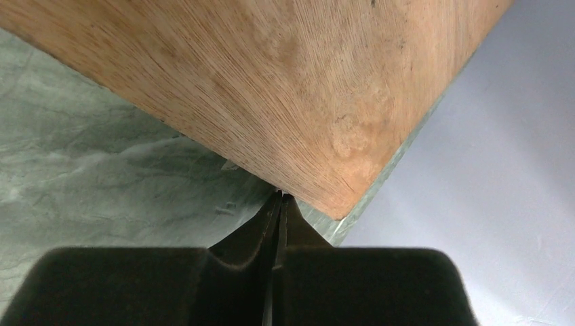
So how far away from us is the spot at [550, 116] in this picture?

233 mm

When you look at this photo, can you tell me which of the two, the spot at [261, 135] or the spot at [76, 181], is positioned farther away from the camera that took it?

the spot at [261, 135]

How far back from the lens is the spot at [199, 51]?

74 mm

